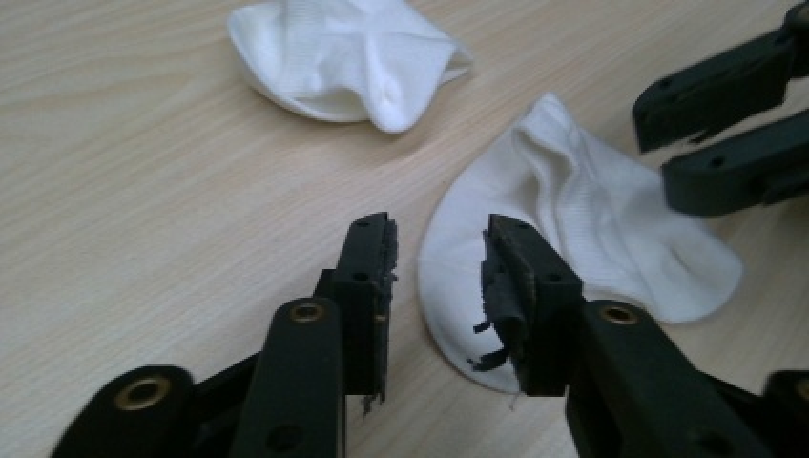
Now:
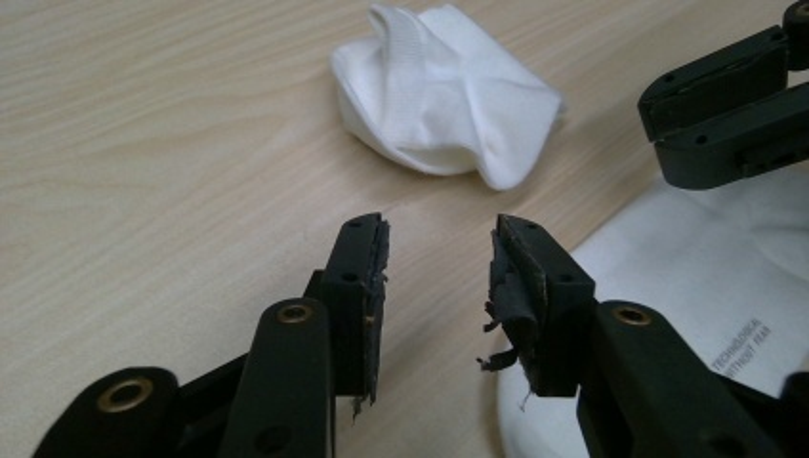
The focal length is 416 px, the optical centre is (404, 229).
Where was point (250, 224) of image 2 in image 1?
[144, 170]
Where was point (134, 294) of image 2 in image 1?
[18, 235]
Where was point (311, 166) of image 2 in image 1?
[211, 119]
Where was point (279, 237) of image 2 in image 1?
[171, 182]
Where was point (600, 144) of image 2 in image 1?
[506, 94]
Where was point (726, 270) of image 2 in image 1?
[623, 206]
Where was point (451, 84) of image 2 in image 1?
[349, 37]
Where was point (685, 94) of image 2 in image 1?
moved
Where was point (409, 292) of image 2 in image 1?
[296, 229]
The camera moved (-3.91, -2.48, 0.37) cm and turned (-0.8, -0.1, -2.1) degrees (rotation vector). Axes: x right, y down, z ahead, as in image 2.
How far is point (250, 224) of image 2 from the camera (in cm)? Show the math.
Match in image 1: (144, 170)
Lens distortion: small
Corrected for the turn = (144, 170) rotated by (0.8, 0.1, 2.1) degrees = (147, 155)
Shift in x = 147 - 250 = -103 px
Pixels from centre = 147 - 404 = -257 px
Depth = (focal length * move right - pixels from centre * move ahead) / shift = (416 * (-3.91) - (-257) * 0.37) / (-103) = (-1626.56 - (-95.09)) / (-103) = -1531.47 / (-103) = 14.9 cm
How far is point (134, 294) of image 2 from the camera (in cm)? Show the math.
Match in image 1: (18, 235)
Lens distortion: small
Corrected for the turn = (18, 235) rotated by (0.8, 0.1, 2.1) degrees = (19, 215)
Shift in x = 19 - 134 = -115 px
Pixels from centre = 19 - 404 = -385 px
Depth = (focal length * move right - pixels from centre * move ahead) / shift = (416 * (-3.91) - (-385) * 0.37) / (-115) = (-1626.56 - (-142.45)) / (-115) = -1484.11 / (-115) = 12.9 cm
